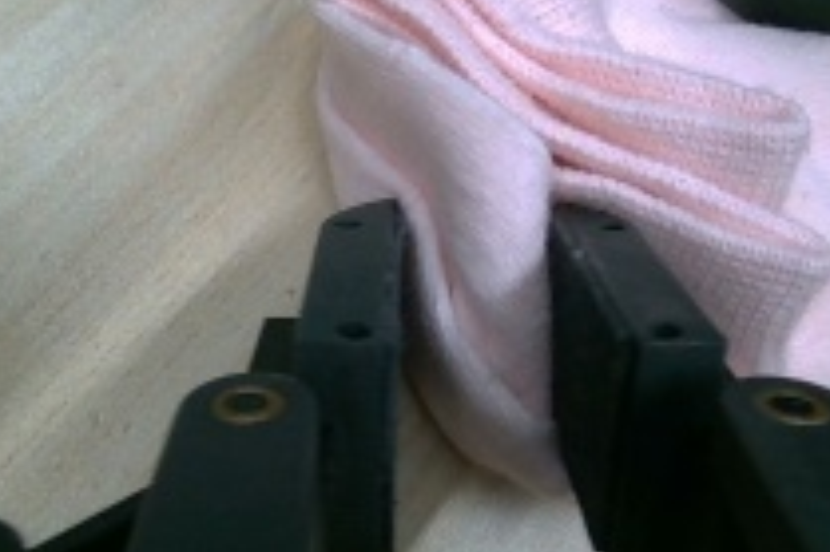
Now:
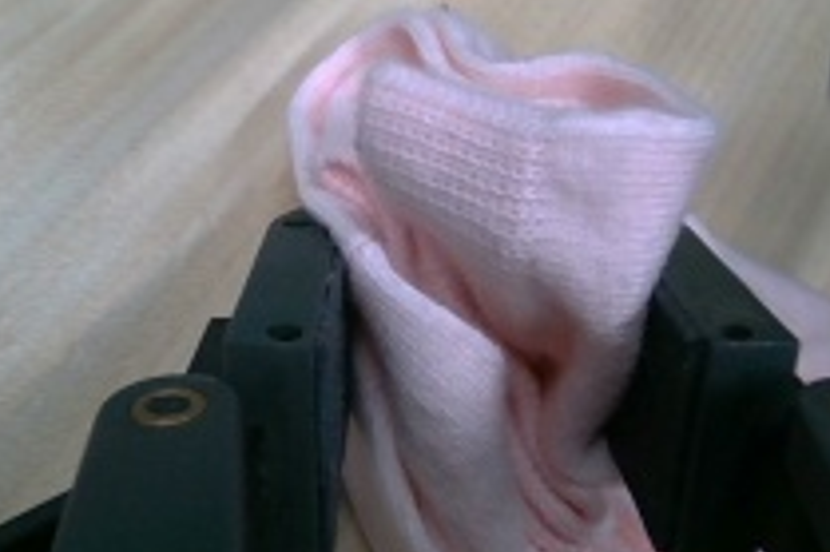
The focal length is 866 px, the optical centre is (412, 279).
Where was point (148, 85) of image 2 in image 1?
out of view
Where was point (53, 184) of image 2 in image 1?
out of view
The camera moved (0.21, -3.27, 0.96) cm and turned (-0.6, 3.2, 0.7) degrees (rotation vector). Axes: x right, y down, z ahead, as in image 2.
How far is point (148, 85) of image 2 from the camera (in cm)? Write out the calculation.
Same point in image 1: out of view, so can't triangulate
Estimated depth ≈ 11.3 cm
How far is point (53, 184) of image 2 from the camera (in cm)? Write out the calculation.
Same point in image 1: out of view, so can't triangulate
Estimated depth ≈ 10.5 cm
